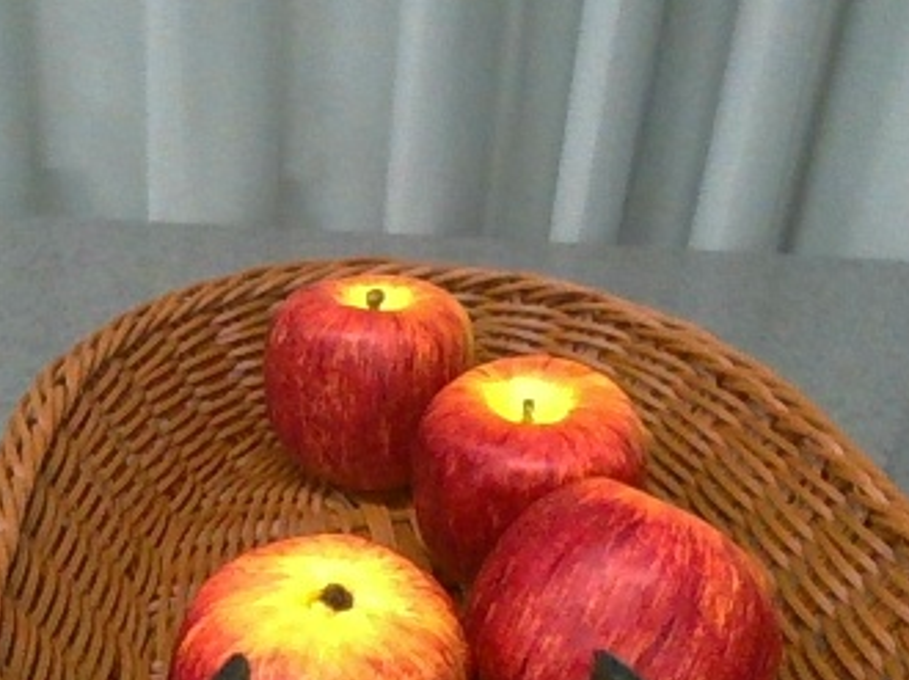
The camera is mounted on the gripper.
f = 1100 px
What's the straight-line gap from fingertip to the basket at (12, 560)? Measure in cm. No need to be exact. 17 cm
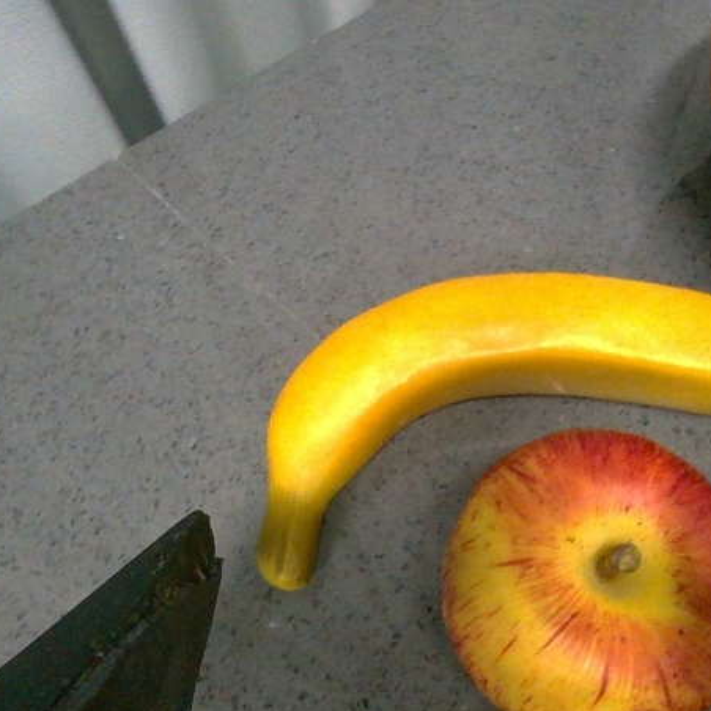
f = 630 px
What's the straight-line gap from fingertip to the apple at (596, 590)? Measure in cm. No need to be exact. 4 cm
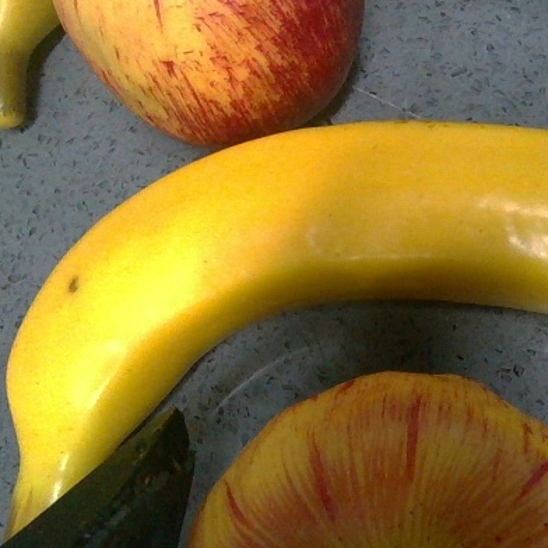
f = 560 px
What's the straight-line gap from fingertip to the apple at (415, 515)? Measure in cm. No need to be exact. 3 cm
